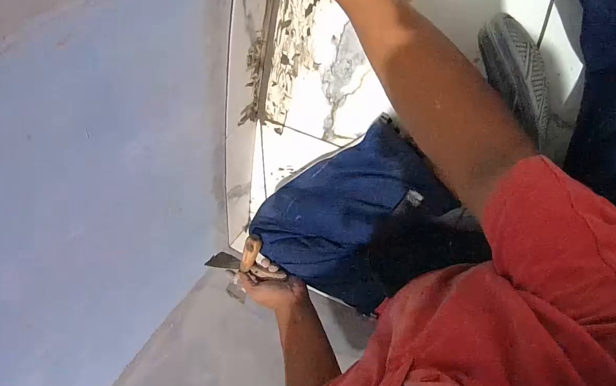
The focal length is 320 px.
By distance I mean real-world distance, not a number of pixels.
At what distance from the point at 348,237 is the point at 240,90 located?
0.910 feet

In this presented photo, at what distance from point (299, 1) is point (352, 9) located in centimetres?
17.3

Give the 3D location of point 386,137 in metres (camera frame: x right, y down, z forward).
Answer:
(0.110, -0.076, 0.437)

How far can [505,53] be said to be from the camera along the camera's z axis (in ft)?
0.74

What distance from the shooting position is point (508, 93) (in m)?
0.25

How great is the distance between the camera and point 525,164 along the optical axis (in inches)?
7.85

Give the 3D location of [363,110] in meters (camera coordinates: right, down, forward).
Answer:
(0.082, -0.122, 0.461)

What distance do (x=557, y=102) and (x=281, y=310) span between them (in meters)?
0.51

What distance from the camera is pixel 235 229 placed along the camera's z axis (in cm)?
77.8

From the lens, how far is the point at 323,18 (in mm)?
391

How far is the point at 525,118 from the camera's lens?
25.0cm

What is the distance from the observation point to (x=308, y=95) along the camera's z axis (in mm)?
490

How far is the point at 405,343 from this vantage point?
0.24 meters

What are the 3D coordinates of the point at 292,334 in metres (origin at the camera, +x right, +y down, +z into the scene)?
(-0.027, 0.233, 0.489)

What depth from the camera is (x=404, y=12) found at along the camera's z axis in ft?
0.78

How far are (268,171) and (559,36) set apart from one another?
57.6cm
